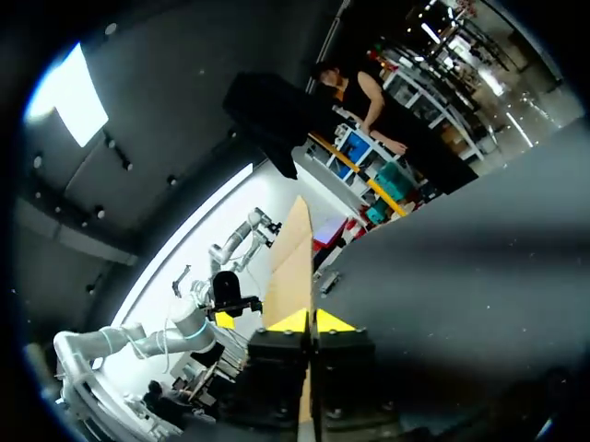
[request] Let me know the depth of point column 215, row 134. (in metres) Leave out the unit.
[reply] 2.80
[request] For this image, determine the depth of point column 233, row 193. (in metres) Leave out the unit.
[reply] 3.41
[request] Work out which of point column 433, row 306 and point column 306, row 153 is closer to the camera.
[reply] point column 433, row 306
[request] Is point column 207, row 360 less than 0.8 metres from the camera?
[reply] Nope.
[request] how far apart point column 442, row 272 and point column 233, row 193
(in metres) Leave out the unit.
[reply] 3.67
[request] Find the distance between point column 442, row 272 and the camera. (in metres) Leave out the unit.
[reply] 0.22
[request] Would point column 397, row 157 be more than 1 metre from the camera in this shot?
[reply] Yep.
